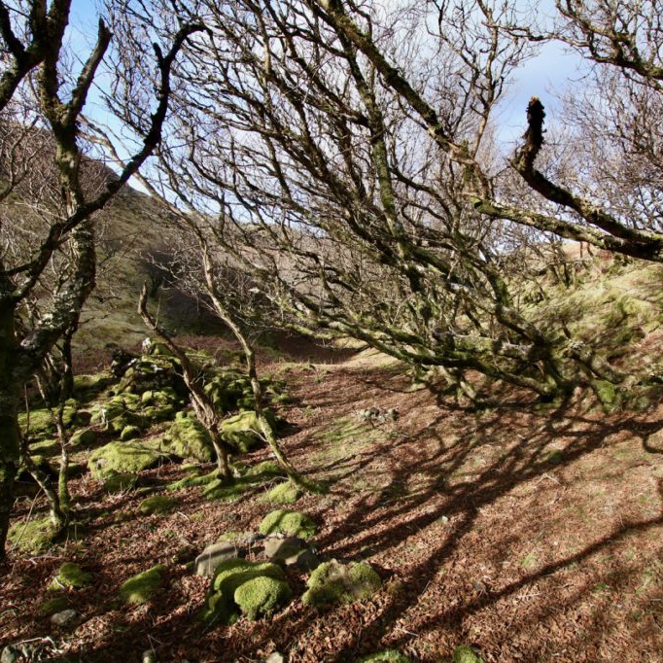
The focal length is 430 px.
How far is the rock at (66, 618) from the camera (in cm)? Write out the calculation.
Endpoints: (51, 623), (79, 612)
Actual size ≈ 31.2 cm
Size in pixels = sqrt((79 - 51)^2 + (623 - 612)^2) = 30 px
Depth = focal length * actual size / size in pixels = 430 * 31.2 / 30 = 447.2 cm
